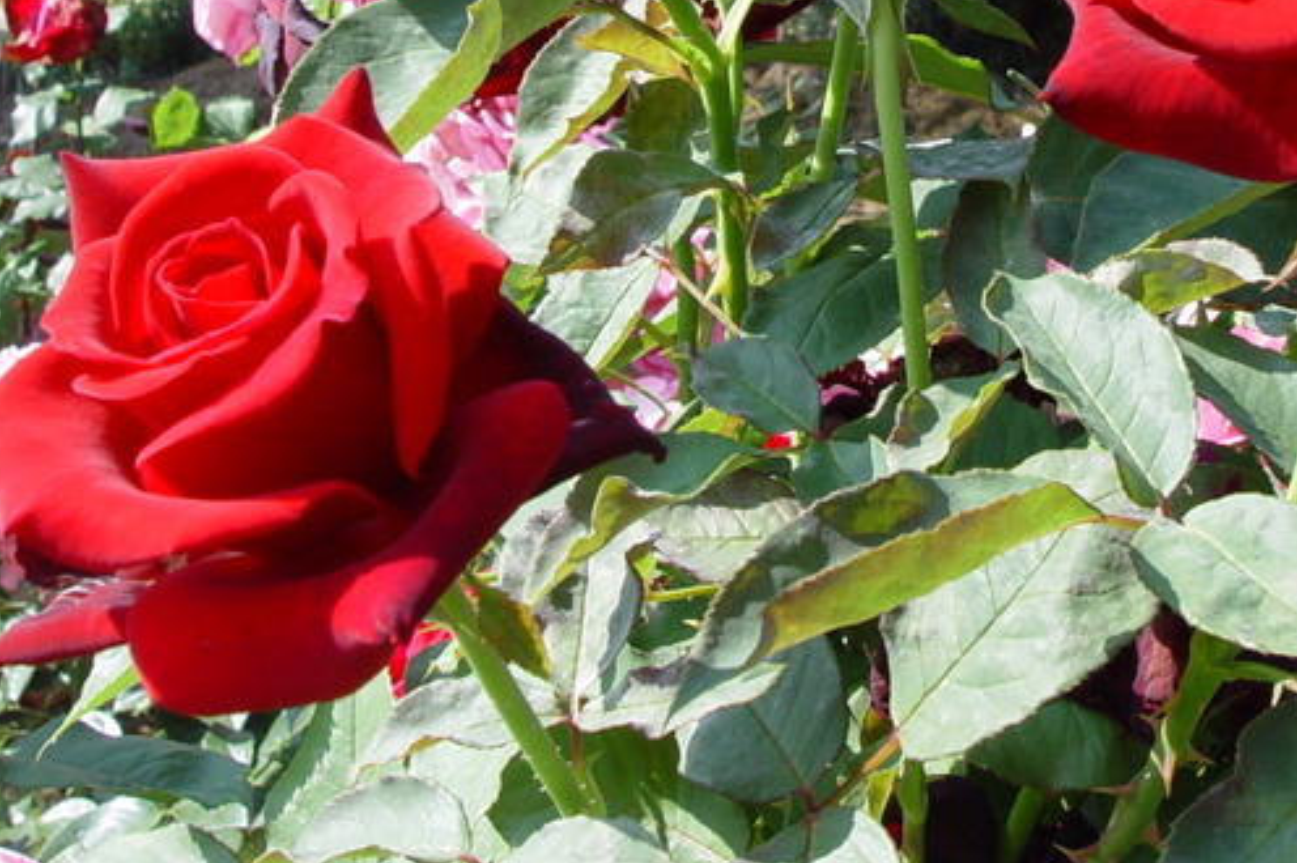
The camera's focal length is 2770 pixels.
Question: Roughly how far is the green stem at (895, 168) from the green leaf at (872, 558) in the actual scene, in centimeters? Number only.
Answer: 11.2

Question: Report the depth difference of the green stem at (895, 168) with respect to the spot at pixel (176, 526). (Unit: centimeters) Number only.
Answer: 12.3

Question: Estimate the distance between the camera and the green leaf at (872, 558). (Unit: centimeters) Number only.
Answer: 41.5

